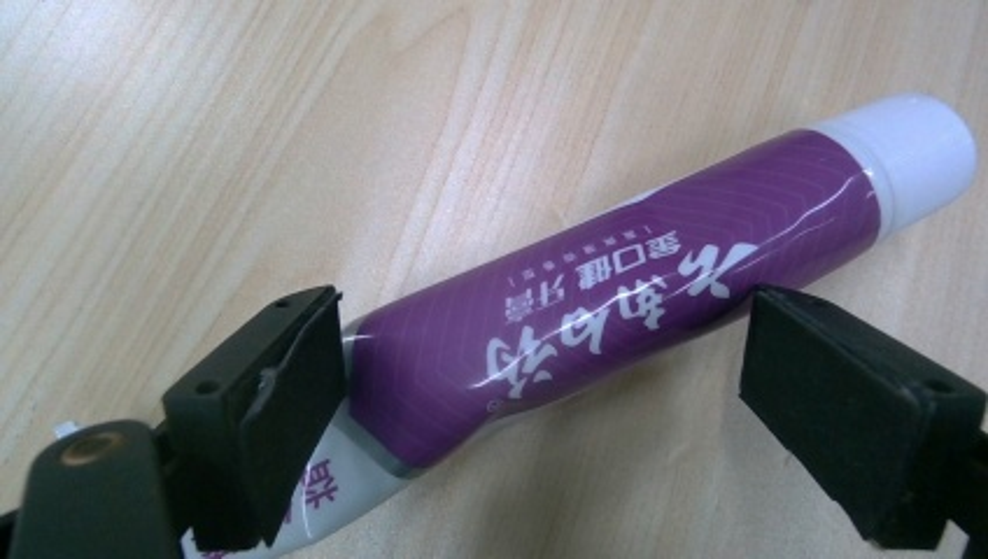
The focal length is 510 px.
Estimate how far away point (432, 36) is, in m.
0.14
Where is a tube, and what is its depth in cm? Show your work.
Position in the image: (516, 331)
Edges: (542, 241), (611, 371)
Span in the image = sqrt((611 - 542)^2 + (371 - 241)^2) = 147 px
Physical span: about 2.7 cm
Distance from the camera = focal length * physical span / span in the image = 510 * 2.7 / 147 = 9.4 cm
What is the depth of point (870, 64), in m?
0.13
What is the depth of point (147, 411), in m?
0.13
